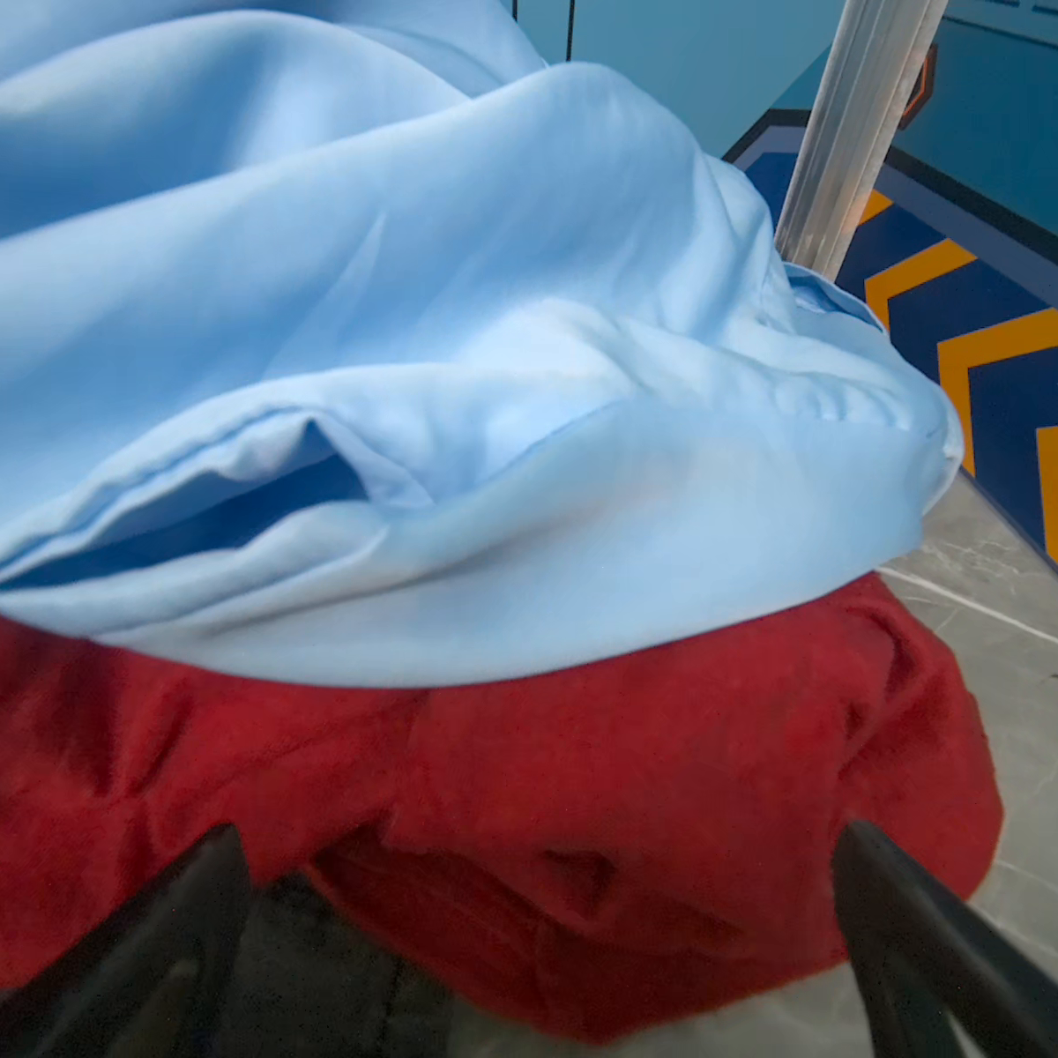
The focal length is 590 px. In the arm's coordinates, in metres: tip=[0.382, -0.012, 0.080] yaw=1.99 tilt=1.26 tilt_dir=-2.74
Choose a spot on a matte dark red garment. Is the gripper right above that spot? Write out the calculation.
Matte dark red garment: at (573, 835)
Spot straight below the gripper: (524, 914)
Error right in the image ≈ 0.008 m
Error up in the image ≈ 0.005 m
Image right, in the arm's axes = (cos(yaw), sin(yaw)) = (cos(1.99), sin(1.99)) = (-0.407, 0.913)
Image up, in the arm's axes = (-sin(yaw), cos(yaw)) = (-0.913, -0.407)
Move = error right · image right + error up · image up = 0.008 · (-0.407, 0.913) + 0.005 · (-0.913, -0.407) = (-0.008, 0.005) m
Target = tip + move = (0.382, -0.012) + (-0.008, 0.005) = (0.374, -0.007) m
Length of the move = √((-0.008)² + 0.005²) = 0.009 m
Lined up (within 0.02 m)? 0.009 < 0.02, so yes
